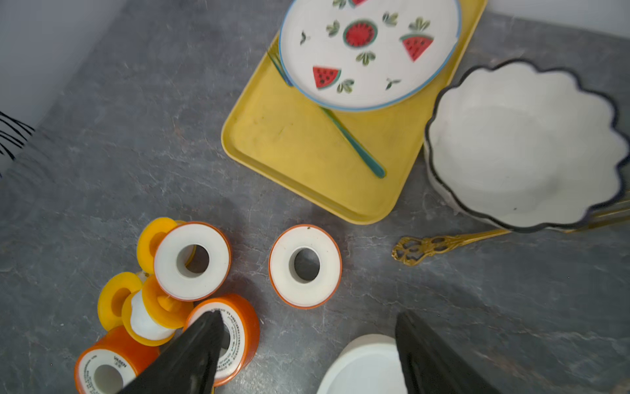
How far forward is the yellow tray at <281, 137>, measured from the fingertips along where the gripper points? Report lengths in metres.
The approach depth from the fingertips to the yellow tray at <281, 137> is about 0.210 metres.

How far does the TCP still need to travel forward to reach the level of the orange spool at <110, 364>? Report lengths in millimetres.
For the fingertips to be even with the orange spool at <110, 364>, the arm must advance 56 millimetres.

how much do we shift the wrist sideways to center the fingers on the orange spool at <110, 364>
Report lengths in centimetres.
To line the gripper up with the orange spool at <110, 364>, it needs to move 18.9 centimetres to the left.

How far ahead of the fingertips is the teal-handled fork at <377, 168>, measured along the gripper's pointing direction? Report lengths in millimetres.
The gripper's remaining advance to be level with the teal-handled fork at <377, 168> is 162 millimetres.

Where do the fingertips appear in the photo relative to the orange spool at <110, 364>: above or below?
The fingertips appear above the orange spool at <110, 364> in the photo.

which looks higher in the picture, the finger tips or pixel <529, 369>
In the picture, the finger tips appear higher than pixel <529, 369>.

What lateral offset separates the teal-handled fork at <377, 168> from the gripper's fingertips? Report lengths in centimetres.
For the fingers to line up with the teal-handled fork at <377, 168>, the hand should shift 7.2 centimetres to the right.

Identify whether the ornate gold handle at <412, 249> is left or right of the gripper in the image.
For alignment with the ornate gold handle at <412, 249>, the direction of travel is right.

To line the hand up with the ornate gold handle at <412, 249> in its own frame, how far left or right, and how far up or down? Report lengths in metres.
The alignment correction needed for the ornate gold handle at <412, 249> in the gripper's frame is 0.100 metres to the right and 0.052 metres down.

